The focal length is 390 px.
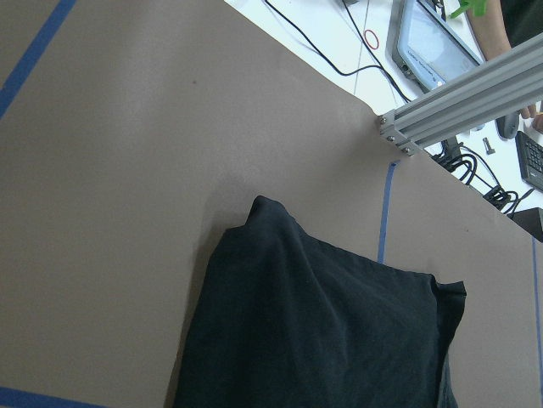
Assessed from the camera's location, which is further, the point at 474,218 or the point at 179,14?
the point at 474,218

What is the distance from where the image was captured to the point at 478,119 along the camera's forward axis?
18.05 inches

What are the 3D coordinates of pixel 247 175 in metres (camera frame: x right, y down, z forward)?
(-0.024, -0.030, 0.388)

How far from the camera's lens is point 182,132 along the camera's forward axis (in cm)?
35.7

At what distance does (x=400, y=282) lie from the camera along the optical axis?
1.558ft

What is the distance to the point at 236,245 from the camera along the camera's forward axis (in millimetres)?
335

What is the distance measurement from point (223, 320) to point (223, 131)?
0.578 feet

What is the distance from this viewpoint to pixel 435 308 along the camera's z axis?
50.1 cm

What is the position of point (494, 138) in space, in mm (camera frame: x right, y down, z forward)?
(555, -170, 984)

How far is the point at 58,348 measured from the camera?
0.859 ft

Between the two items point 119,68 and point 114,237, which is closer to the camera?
point 114,237

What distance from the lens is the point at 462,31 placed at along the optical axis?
3.392ft

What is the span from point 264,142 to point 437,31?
69.3 cm

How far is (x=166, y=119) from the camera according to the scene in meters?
0.351

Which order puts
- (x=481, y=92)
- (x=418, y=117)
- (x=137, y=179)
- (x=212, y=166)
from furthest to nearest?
(x=418, y=117) > (x=481, y=92) > (x=212, y=166) > (x=137, y=179)

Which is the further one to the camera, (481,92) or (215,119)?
(481,92)

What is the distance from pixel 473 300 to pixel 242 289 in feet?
1.295

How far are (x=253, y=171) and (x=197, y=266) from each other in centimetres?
11.2

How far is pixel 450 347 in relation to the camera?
20.19 inches

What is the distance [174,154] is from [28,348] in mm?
181

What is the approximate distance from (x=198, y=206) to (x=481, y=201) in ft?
1.666

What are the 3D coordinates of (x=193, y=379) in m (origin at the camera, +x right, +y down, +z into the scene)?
(-0.060, 0.133, 0.304)

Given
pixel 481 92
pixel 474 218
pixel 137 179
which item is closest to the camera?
pixel 137 179
